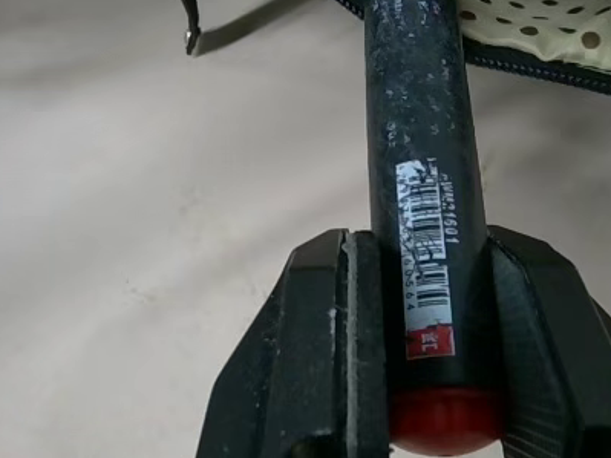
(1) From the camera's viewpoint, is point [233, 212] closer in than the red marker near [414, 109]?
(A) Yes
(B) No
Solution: B
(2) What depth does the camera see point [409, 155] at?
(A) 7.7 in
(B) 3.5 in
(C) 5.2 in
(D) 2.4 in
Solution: B
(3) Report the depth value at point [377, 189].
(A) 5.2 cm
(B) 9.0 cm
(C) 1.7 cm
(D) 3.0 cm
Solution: B
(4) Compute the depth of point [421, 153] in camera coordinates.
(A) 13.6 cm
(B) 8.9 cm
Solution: B
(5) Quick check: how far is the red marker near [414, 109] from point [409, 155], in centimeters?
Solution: 0.9 cm.
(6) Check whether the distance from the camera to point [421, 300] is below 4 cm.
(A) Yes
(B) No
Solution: B
